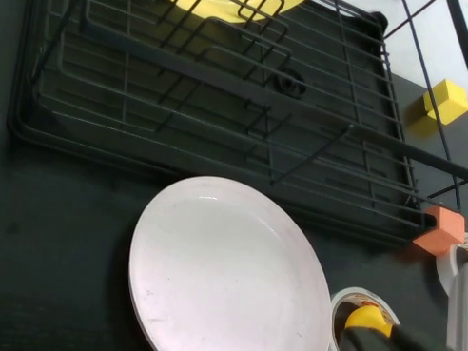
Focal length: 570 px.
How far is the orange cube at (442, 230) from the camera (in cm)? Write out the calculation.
Real size ≈ 5.0 cm
Edge pixels: (433, 254), (451, 211)
Apparent size = √((451 - 433)² + (254 - 211)²) = 47 px
Depth = focal length · real size / apparent size = 570 · 5.0 / 47 = 60.6 cm
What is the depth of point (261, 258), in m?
0.519
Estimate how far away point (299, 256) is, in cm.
52.9
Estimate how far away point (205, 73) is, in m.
0.396
